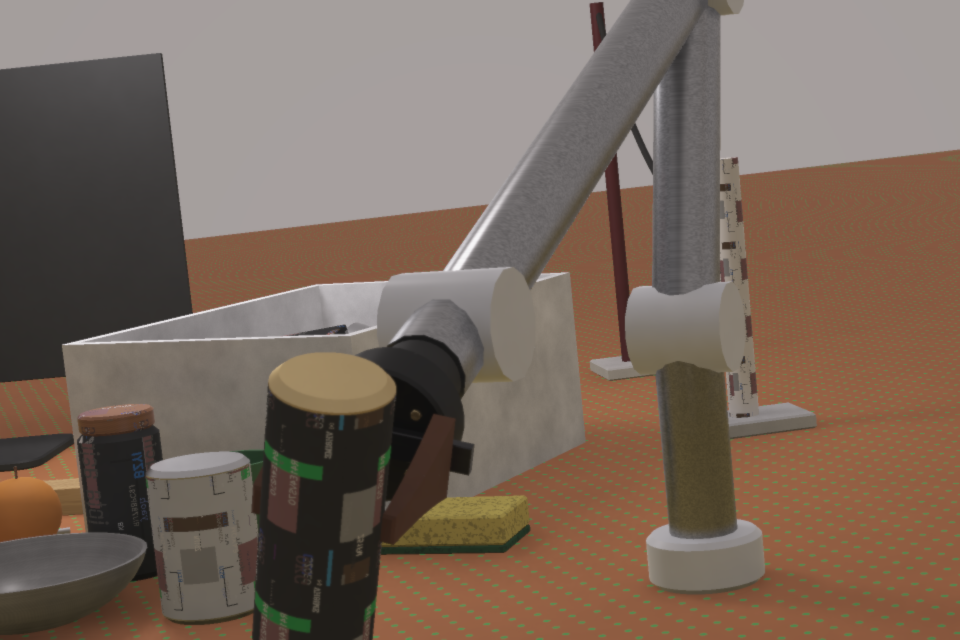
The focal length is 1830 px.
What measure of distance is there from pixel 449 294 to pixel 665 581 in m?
0.37

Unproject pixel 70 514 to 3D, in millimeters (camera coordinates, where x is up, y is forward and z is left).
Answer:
(-182, 1712, 382)

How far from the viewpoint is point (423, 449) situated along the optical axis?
2.693ft

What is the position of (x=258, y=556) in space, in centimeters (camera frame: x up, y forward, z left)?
(-10.1, 78.5, 9.5)

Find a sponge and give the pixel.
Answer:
[466,527]

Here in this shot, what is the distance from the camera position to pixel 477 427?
1628 mm

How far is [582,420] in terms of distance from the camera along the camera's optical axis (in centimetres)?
181.4

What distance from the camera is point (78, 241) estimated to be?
2.03 metres

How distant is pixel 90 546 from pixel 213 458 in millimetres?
173

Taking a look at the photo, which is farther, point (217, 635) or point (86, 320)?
point (86, 320)

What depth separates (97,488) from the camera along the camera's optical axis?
4.655 ft

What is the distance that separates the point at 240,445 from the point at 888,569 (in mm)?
553

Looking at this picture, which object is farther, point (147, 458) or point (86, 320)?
point (86, 320)

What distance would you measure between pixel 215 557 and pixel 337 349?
9.61 inches

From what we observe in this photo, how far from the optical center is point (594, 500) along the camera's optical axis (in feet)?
5.10

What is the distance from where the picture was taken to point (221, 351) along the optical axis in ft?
4.97

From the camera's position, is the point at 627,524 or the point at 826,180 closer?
the point at 627,524

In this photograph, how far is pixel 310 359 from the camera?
30.35 inches
